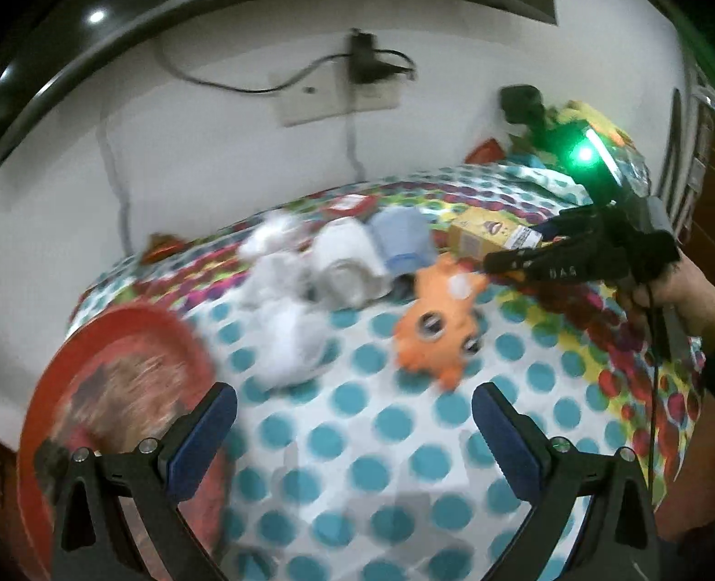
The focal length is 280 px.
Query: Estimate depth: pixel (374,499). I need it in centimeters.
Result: The depth is 12.6 centimeters.
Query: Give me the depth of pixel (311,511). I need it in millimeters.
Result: It's roughly 123 millimeters from the lens.
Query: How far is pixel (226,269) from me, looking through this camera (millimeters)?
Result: I'd estimate 298 millimeters.
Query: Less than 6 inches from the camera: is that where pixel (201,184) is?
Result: no
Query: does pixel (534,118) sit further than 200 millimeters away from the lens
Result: yes
